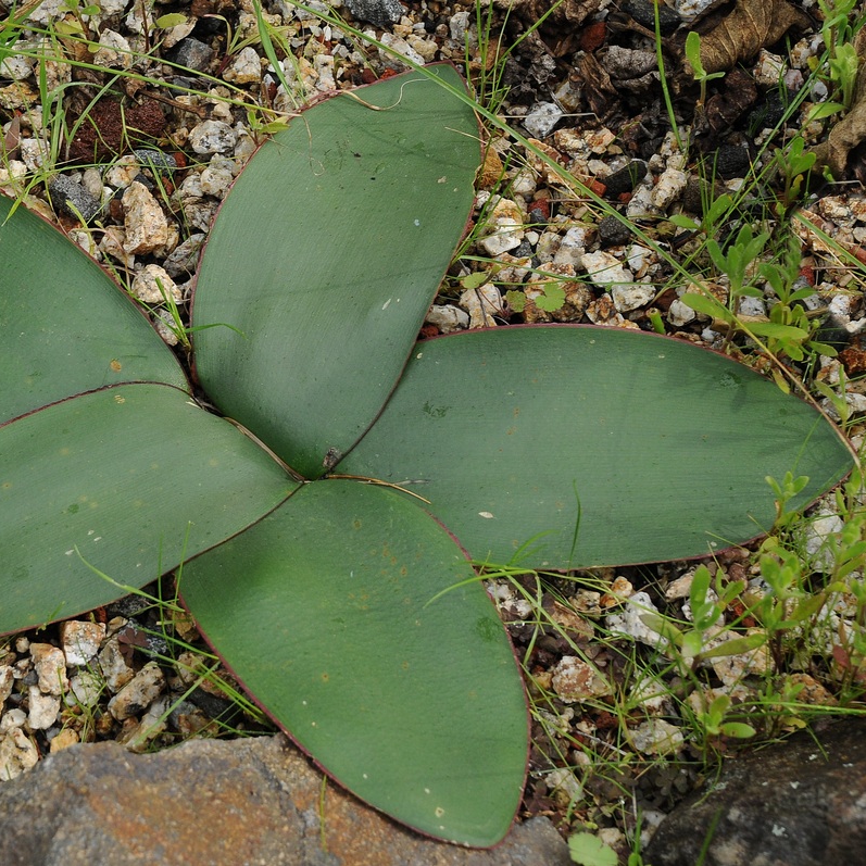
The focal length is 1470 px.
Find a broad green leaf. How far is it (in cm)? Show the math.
Position in the image: (592, 443)
Edge pixels: (366, 436), (851, 460)
Apparent size = √((851 - 366)² + (460 - 436)²) = 486 px
Physical size ≈ 17.4 cm
Depth = focal length · physical size / apparent size = 1470 · 17.4 / 486 = 52.6 cm
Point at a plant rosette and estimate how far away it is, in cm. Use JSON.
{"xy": [288, 449], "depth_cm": 53.6}
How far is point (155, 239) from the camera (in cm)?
59.0
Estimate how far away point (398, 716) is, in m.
0.479
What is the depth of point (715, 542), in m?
0.515
